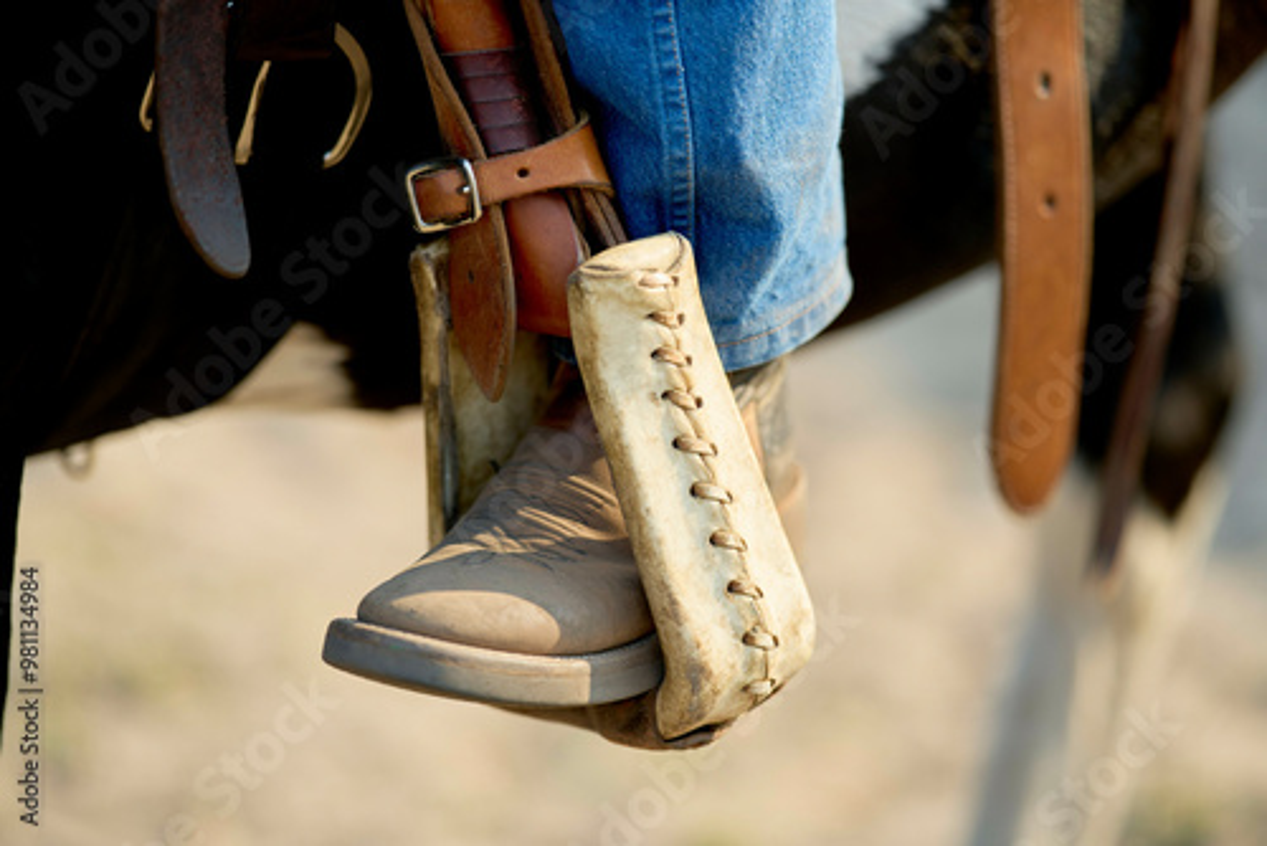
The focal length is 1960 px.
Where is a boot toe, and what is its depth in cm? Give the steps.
Location: (513, 606)
Opposite edges: (366, 596), (649, 614)
Apparent size = √((649 − 366)² + (614 − 596)²) = 284 px
Physical size ≈ 9.5 cm
Depth = focal length × physical size / apparent size = 1960 × 9.5 / 284 = 65.6 cm
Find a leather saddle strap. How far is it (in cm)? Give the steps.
Location: (515, 176)
Opposite edges: (414, 198), (599, 155)
Apparent size = √((599 − 414)² + (198 − 155)²) = 190 px
Physical size ≈ 6.4 cm
Depth = focal length × physical size / apparent size = 1960 × 6.4 / 190 = 66.0 cm
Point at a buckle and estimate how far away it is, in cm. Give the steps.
Location: (462, 191)
Opposite edges: (437, 231), (454, 158)
Apparent size = √((454 − 437)² + (231 − 158)²) = 75 px
Physical size ≈ 2.5 cm
Depth = focal length × physical size / apparent size = 1960 × 2.5 / 75 = 65.3 cm
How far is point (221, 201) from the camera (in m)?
0.656
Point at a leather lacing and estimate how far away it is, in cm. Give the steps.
Location: (705, 459)
Opposite edges: (655, 272), (771, 692)
Apparent size = √((771 − 655)² + (692 − 272)²) = 436 px
Physical size ≈ 14.7 cm
Depth = focal length × physical size / apparent size = 1960 × 14.7 / 436 = 66.1 cm
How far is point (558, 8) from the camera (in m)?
0.656
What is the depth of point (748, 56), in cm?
65.3
